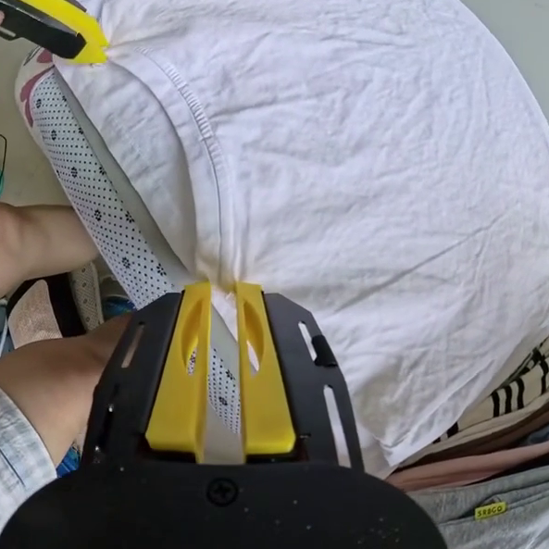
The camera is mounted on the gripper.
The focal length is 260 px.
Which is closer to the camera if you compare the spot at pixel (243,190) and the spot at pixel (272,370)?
spot at pixel (272,370)
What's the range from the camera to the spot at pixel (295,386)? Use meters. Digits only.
0.073
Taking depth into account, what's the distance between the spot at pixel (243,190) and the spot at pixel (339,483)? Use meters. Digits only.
0.164
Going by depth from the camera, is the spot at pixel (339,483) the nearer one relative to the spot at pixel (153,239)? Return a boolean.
true
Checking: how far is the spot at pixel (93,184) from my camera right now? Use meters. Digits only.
0.172
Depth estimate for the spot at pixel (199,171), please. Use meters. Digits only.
0.165
